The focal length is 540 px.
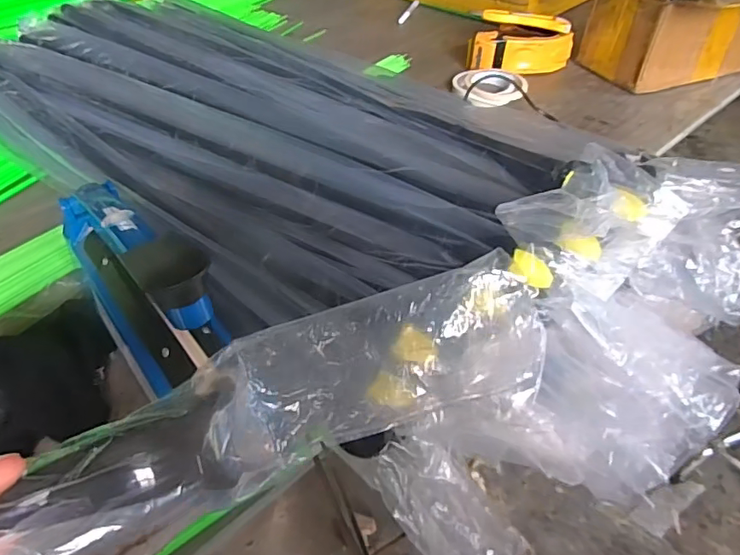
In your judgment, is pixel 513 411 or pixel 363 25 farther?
pixel 363 25

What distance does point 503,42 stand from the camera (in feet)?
2.71

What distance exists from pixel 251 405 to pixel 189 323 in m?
0.10

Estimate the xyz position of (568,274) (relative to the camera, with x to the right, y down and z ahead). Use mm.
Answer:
(140, -4, 391)

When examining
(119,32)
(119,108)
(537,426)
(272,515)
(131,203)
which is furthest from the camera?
(272,515)

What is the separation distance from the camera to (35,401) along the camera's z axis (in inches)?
16.41

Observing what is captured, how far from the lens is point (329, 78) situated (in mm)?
584

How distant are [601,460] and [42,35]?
3.078ft

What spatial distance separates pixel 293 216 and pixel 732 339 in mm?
1394

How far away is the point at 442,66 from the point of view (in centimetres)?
89.2

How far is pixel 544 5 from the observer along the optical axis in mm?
962

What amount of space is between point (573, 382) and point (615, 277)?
3.17 inches

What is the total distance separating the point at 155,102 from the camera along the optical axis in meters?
0.61

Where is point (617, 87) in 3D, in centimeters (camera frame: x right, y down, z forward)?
(38.0, -29.5, 83.2)

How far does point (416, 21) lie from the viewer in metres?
1.03

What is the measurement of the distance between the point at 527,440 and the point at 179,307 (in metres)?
0.26

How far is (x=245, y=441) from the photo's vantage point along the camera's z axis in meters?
0.21

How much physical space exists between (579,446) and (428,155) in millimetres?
265

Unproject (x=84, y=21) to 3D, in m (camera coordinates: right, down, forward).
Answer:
(-0.457, -0.410, 0.804)

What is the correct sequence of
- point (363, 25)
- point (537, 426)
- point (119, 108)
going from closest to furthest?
1. point (537, 426)
2. point (119, 108)
3. point (363, 25)

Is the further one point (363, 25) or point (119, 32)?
point (363, 25)

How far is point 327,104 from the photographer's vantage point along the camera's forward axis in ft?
1.82
